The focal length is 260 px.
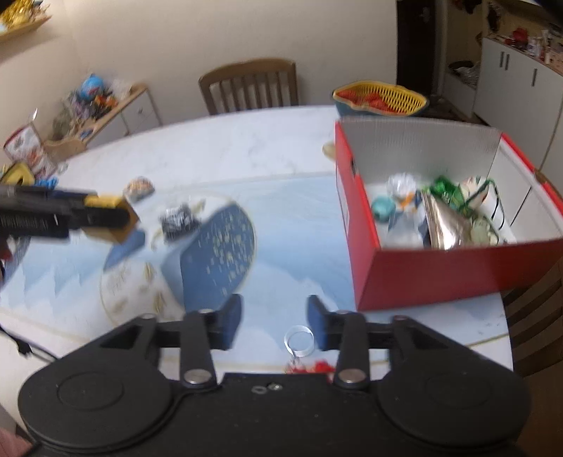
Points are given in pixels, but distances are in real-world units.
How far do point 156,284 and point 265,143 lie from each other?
333mm

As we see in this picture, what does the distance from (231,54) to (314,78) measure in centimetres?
41.9

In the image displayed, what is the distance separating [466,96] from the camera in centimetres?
176.6

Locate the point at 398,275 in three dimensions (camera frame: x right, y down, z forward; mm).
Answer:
(98, 29, 193)

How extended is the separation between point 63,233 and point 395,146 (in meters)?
0.376

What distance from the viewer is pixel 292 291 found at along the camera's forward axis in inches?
11.04

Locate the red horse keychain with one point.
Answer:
[316, 368]

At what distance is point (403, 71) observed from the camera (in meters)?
2.190

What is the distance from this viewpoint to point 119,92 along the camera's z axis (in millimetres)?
978

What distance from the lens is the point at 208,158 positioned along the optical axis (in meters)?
0.488

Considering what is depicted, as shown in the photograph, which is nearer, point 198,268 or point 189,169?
point 198,268

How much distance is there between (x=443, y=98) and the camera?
2.140m

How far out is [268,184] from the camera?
0.405 m

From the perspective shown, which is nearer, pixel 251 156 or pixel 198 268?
pixel 198 268

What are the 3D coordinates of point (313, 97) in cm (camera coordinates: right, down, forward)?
(18.8, -71.8, 117.6)

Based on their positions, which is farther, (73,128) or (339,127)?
(73,128)

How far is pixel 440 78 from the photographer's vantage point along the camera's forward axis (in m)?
2.065

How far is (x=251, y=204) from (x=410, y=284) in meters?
0.251
